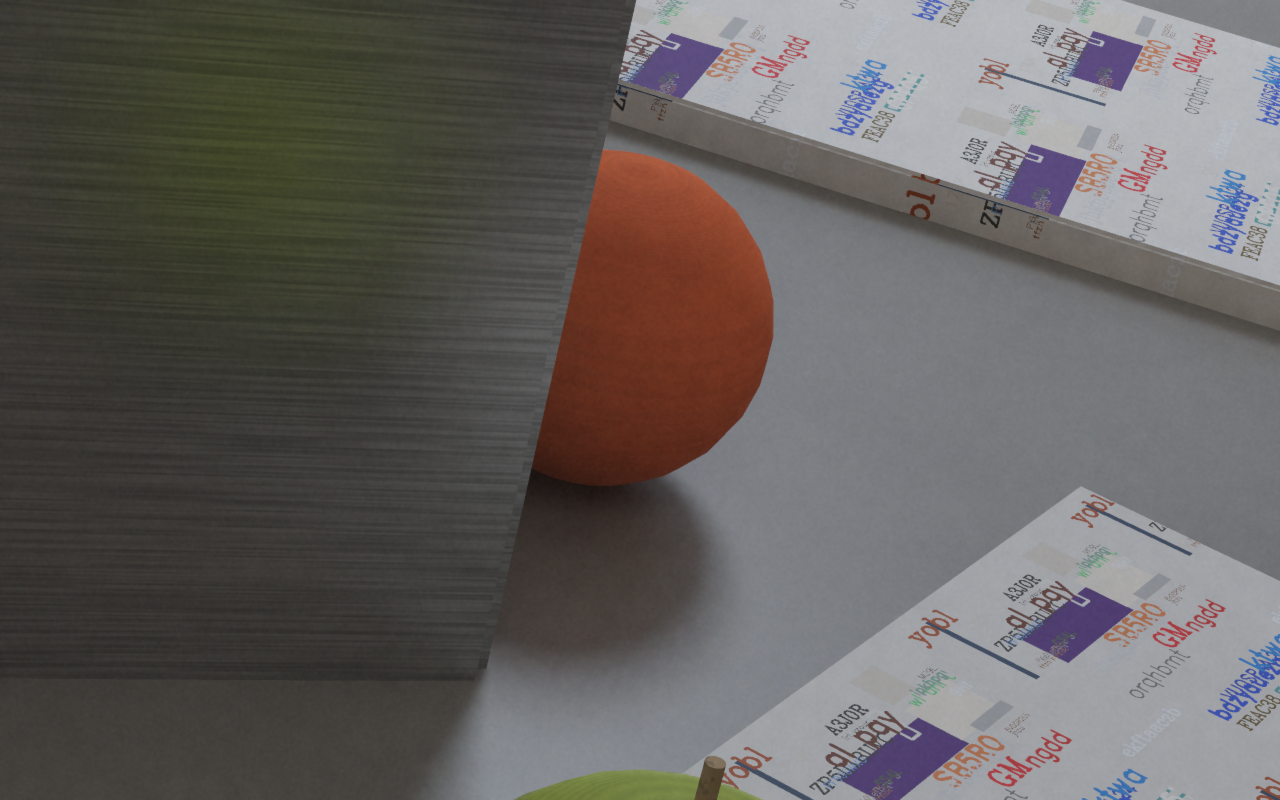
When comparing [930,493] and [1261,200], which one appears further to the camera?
[1261,200]

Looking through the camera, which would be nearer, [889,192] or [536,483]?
[536,483]

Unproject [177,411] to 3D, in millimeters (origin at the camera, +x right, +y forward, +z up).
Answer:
(-65, 479, -2)

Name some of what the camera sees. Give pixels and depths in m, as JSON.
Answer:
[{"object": "ball", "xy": [654, 328], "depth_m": 0.547}]

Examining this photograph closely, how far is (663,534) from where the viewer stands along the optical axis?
57.1 cm

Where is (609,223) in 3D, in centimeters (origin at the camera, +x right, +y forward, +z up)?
(-0.5, 55.0, 2.9)

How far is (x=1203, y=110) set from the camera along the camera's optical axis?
779 millimetres

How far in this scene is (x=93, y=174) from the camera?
457 millimetres

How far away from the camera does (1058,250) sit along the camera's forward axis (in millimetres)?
707

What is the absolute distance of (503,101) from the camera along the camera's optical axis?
1.541ft

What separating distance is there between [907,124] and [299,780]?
0.292 metres

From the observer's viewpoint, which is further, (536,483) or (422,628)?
(536,483)

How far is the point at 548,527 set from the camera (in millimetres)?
565

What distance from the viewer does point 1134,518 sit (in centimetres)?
56.1

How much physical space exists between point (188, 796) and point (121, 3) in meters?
0.112

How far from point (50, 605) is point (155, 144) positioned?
7.4 cm

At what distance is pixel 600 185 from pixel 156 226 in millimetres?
110

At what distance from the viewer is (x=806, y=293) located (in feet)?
2.192
